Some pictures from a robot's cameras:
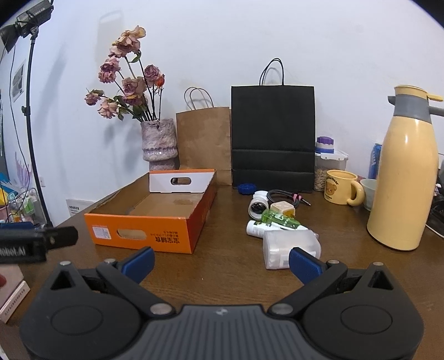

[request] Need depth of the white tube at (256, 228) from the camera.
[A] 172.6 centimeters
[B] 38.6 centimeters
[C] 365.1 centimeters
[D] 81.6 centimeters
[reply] B
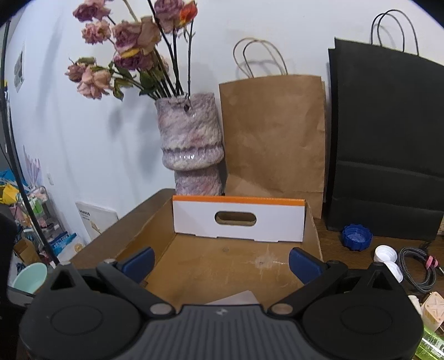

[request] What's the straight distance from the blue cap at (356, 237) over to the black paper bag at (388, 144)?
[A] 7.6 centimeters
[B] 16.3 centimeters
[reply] B
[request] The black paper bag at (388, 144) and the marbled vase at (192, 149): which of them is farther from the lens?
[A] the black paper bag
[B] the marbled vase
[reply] B
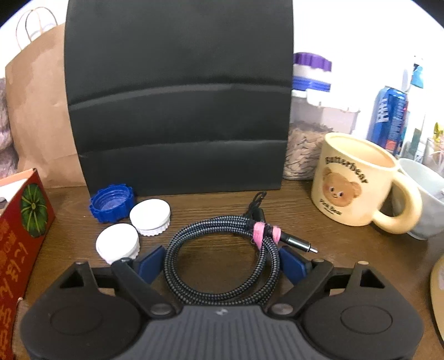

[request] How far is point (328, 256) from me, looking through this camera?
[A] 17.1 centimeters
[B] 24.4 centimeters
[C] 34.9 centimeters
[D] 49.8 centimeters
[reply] A
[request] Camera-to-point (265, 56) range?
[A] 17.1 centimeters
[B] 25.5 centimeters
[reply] A
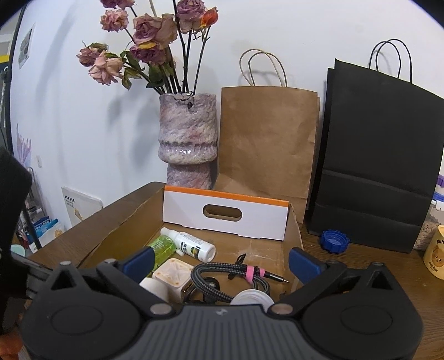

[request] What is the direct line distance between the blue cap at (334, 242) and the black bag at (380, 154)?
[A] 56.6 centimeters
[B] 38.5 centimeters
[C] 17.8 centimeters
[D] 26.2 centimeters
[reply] C
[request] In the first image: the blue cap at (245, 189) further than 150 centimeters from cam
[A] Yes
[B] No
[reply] B
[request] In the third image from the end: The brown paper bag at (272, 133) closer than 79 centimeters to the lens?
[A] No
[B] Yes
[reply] B
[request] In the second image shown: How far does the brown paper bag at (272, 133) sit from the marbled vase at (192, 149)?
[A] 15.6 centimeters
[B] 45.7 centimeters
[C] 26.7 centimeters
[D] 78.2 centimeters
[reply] A
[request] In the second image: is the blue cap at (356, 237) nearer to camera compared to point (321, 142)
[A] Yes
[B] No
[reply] A
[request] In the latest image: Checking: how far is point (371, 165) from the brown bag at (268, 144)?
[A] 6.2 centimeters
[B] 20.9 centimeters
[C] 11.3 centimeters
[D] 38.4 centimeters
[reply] B
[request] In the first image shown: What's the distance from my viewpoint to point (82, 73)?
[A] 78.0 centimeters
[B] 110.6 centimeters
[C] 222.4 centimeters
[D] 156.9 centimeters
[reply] A
